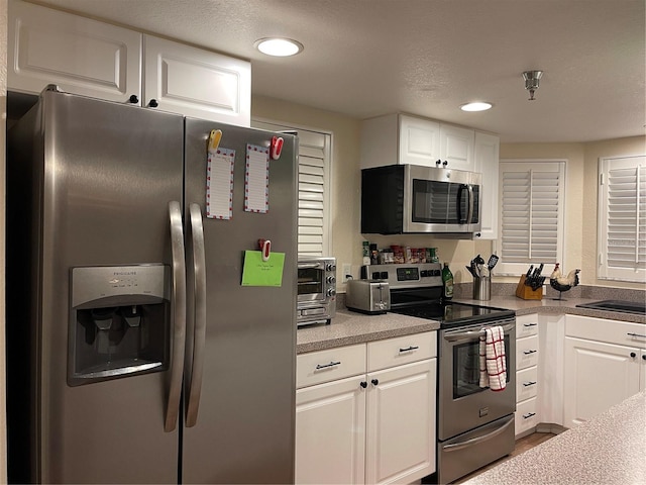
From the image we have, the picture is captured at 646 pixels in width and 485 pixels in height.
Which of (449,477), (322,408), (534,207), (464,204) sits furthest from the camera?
(534,207)

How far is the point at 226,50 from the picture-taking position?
6.89 feet

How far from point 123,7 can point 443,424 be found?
8.22 ft

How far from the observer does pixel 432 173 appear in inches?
125

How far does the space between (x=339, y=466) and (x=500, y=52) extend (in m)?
2.01

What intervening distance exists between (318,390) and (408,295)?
1.39 m

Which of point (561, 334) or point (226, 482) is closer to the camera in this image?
point (226, 482)

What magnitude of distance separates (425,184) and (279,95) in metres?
1.07

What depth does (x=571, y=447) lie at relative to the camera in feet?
3.61

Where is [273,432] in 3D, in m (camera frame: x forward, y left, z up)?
(1.87, 0.19, -0.72)

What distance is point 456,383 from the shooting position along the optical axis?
2.82 meters

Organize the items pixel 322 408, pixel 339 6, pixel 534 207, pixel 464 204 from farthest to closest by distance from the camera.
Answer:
pixel 534 207, pixel 464 204, pixel 322 408, pixel 339 6

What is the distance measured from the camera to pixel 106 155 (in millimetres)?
1490

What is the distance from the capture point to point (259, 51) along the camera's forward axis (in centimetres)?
210

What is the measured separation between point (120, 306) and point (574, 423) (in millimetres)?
3238

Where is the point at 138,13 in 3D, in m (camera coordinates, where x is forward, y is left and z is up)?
(1.78, 0.66, 0.82)

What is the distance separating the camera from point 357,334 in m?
2.38

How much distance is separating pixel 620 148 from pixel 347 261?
2.42 m

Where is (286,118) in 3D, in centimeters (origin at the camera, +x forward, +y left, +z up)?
(294, 22, 73)

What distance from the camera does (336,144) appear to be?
126 inches

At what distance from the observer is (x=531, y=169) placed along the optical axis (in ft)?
13.5

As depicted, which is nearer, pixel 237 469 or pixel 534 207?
pixel 237 469

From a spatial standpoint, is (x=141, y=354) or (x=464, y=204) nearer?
(x=141, y=354)
